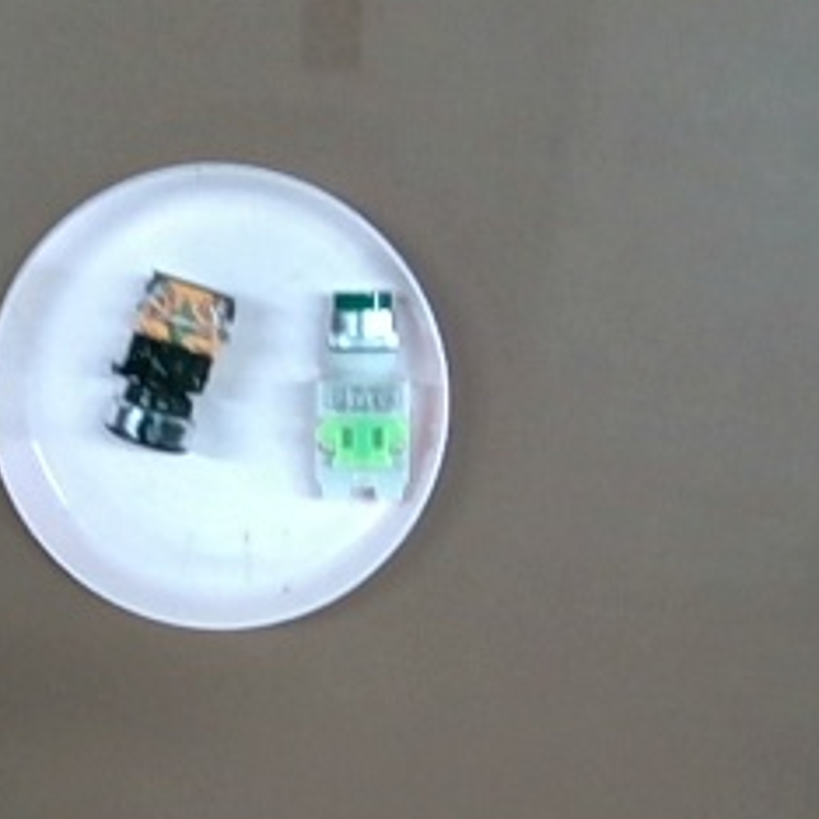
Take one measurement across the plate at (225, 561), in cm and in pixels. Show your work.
True size ≈ 18.6 cm
Opposite edges: (217, 162), (217, 628)
Size in the image = 628 − 162 = 466 px
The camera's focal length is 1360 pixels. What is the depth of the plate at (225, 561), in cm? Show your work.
Depth = focal length × true size / size in the image = 1360 × 18.6 / 466 = 54.3 cm
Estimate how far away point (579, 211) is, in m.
0.537
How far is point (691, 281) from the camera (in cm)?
54.0
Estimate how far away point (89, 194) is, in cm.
54.3
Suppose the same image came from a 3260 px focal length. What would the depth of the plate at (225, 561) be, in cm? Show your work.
Depth = focal length × true size / size in the image = 3260 × 18.6 / 466 = 130.1 cm
